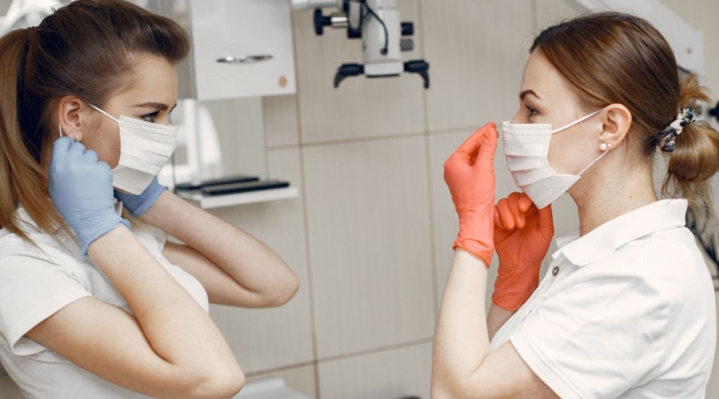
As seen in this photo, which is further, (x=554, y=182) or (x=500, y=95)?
(x=500, y=95)

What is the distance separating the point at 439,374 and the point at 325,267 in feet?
3.25

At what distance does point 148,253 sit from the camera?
1165 mm

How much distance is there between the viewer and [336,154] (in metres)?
2.11

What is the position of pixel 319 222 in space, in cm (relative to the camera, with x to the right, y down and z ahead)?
(-10, 6, 210)

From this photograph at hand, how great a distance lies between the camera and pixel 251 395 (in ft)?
6.54

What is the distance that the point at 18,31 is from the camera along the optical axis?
4.19 feet

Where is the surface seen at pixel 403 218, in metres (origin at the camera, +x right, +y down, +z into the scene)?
(0.12, 0.05, 2.21)

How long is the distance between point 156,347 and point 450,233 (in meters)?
1.29

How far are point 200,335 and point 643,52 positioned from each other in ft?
2.51

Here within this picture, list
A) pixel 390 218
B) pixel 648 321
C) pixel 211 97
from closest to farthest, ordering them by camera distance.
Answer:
1. pixel 648 321
2. pixel 211 97
3. pixel 390 218

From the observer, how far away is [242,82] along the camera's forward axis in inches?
72.7

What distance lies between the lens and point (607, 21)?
4.06 feet

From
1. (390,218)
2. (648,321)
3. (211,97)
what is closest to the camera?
(648,321)

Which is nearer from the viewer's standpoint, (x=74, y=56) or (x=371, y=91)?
(x=74, y=56)

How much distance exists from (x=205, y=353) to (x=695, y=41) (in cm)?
135

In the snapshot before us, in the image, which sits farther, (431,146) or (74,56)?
(431,146)

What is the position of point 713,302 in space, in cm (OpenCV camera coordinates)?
(51, 15, 117)

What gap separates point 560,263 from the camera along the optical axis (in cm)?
126

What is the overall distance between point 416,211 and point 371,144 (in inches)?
9.2

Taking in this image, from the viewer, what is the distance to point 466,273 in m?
1.19

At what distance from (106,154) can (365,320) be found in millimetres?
1103

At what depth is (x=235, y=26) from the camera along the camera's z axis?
1.84m
